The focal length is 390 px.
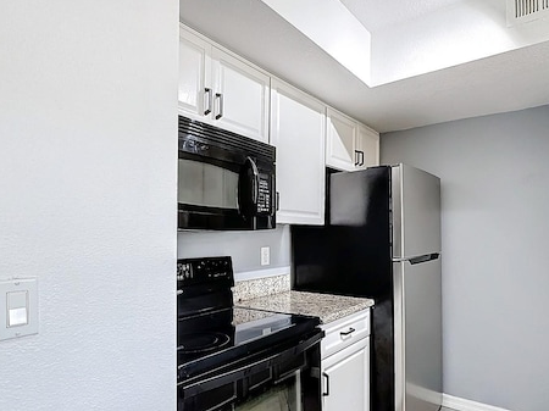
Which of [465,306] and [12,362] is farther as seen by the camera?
[465,306]

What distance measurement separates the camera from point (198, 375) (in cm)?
116

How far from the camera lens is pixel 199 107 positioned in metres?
1.70

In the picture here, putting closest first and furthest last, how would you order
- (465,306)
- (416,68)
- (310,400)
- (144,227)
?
(144,227) < (310,400) < (416,68) < (465,306)

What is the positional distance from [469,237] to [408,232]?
2.73ft

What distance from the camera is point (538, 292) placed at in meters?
2.44

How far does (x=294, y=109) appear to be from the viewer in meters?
2.24

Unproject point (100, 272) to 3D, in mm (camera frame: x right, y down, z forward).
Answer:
(-376, 148, 875)

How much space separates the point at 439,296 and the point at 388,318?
0.75 metres

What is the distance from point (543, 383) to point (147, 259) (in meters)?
2.69

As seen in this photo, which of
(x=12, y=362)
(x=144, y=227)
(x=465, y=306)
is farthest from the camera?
(x=465, y=306)

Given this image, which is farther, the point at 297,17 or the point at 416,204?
the point at 416,204

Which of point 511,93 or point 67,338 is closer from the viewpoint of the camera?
point 67,338

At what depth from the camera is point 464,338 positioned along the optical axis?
270 cm

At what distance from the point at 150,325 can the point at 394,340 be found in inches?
63.2

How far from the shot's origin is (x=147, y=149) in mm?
993

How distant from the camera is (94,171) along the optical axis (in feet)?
2.90

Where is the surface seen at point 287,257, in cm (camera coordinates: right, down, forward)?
(9, 35, 259)

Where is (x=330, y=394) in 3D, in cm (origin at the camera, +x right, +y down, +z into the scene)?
(27, 93, 185)

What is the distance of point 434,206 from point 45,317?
2419 mm

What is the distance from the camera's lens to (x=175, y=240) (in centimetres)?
105

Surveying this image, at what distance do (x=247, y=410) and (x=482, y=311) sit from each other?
2.01 metres
